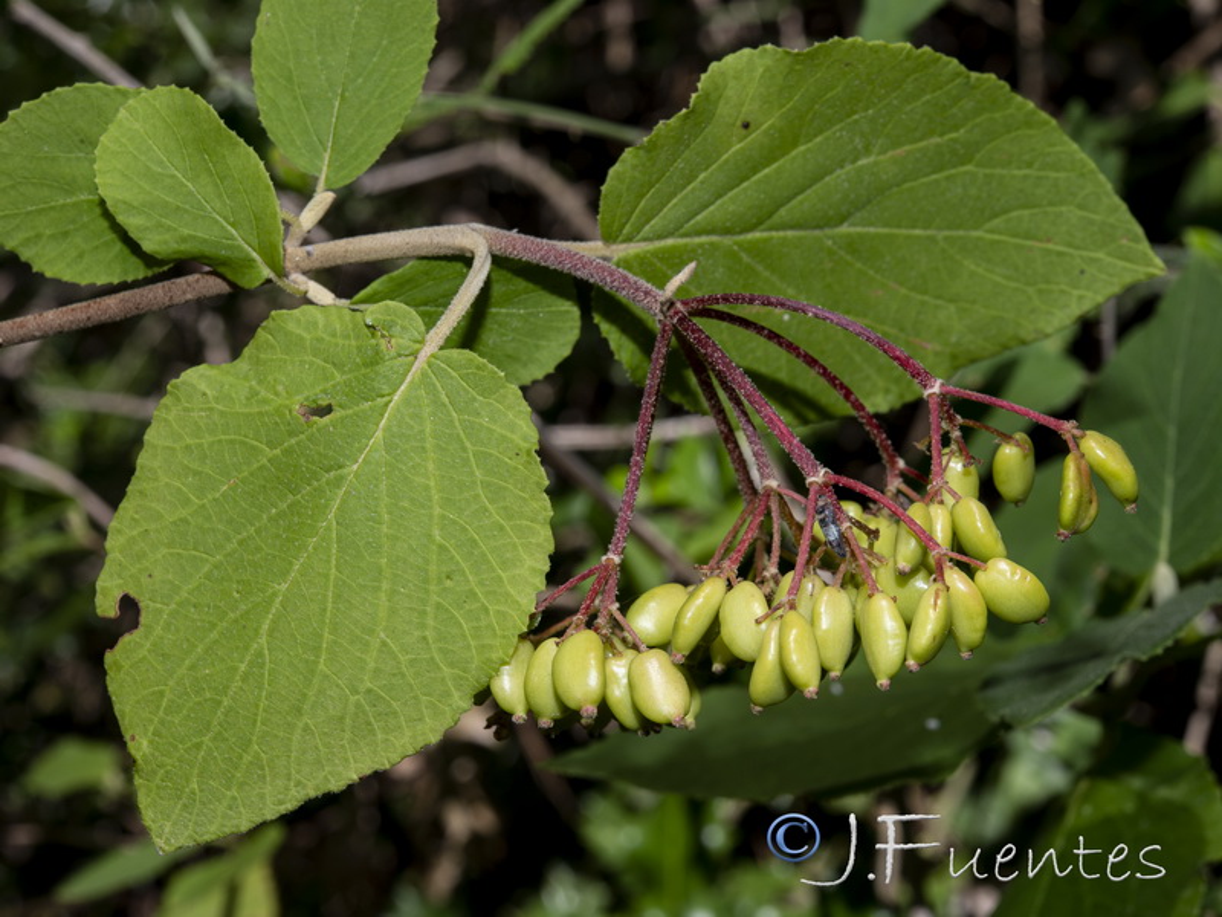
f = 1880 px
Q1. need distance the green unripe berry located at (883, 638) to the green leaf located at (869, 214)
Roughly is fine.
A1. 5 centimeters

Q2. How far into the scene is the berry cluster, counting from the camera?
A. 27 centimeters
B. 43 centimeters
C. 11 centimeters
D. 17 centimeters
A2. D.

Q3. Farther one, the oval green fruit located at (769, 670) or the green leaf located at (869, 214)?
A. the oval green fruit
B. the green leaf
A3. B.

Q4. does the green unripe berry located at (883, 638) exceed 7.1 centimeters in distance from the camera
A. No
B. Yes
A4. B.

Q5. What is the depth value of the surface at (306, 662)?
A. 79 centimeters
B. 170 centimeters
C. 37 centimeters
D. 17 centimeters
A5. D.

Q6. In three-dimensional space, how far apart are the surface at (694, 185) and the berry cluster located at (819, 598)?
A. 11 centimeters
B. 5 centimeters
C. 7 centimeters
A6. B.

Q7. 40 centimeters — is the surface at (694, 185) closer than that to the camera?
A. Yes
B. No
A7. A.

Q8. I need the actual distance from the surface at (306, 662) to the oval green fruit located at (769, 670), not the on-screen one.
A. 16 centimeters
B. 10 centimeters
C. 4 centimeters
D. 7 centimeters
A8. C.

